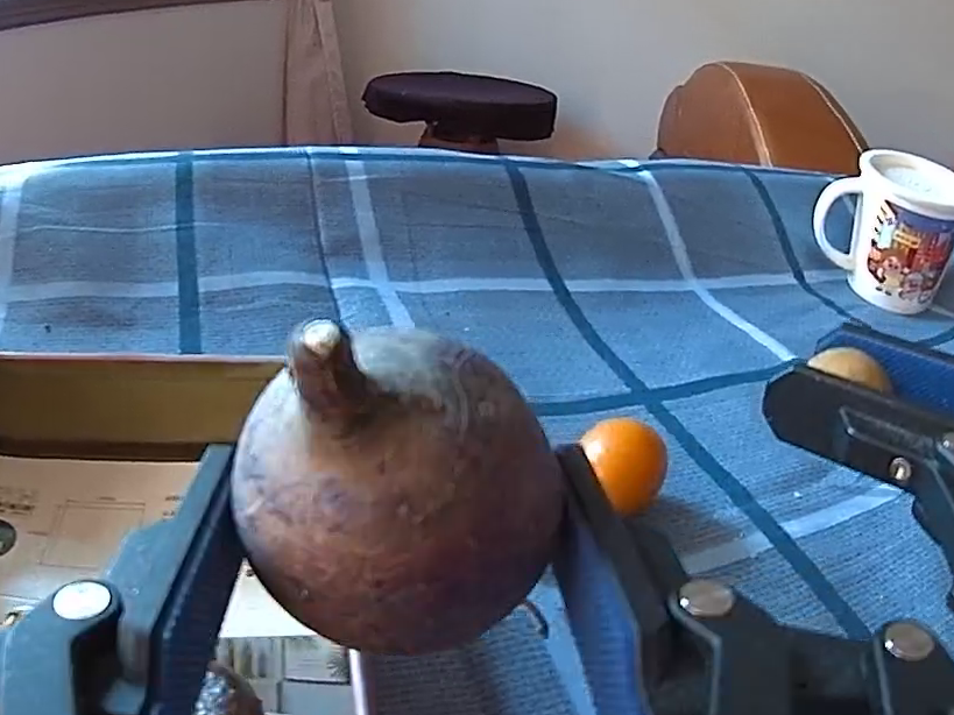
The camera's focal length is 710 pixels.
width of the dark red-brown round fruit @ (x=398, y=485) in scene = 4.6 centimeters.
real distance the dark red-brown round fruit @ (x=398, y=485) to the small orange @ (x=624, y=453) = 17.2 centimeters.
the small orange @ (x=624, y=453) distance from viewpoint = 23.4 centimeters.
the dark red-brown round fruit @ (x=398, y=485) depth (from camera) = 8.5 centimeters.
